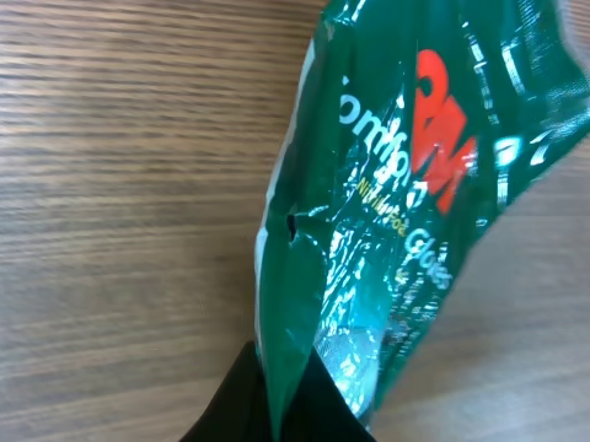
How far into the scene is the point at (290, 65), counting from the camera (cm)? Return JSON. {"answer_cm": 13.7}
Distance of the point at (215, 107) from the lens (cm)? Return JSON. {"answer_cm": 13.2}
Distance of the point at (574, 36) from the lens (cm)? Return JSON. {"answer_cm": 17.8}
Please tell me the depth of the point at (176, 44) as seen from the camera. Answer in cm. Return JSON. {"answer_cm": 12.3}
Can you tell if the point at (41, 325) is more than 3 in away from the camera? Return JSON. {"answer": true}
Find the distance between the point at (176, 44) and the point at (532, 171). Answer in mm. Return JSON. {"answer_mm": 158}
